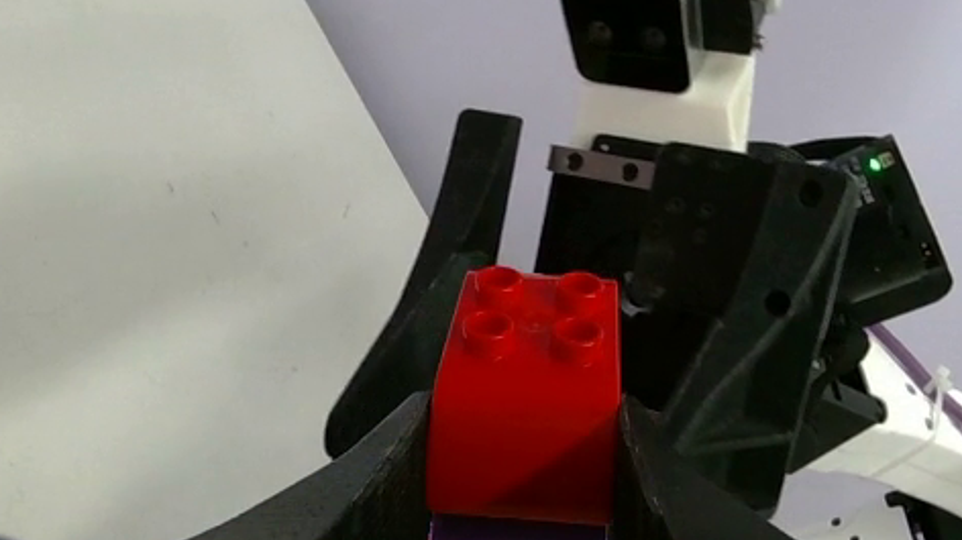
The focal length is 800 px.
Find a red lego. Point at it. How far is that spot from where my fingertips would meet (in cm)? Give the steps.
Where the fingertips would meet: pixel (521, 405), depth ≈ 14.9 cm
Red lego: pixel (526, 388), depth ≈ 13.1 cm
Forward = object depth − fingertip depth = 13.1 − 14.9 = -1.8 cm
Right of the fingertips ≈ 0.2 cm
Down from the fingertips ≈ -0.5 cm
Distance = √(forward² + right² + down²) = √((-1.8)² + 0.2² + (-0.5)²) = 1.9 cm
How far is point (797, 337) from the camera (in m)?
0.213
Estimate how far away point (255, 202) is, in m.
0.609
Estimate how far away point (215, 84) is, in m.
0.619
